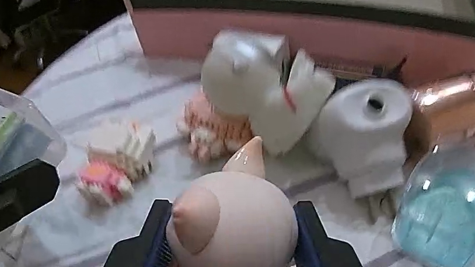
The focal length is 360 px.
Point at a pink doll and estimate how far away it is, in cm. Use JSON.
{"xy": [232, 225], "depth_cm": 9.6}
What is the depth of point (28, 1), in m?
1.570
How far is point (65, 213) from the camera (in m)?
0.199
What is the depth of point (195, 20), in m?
0.269
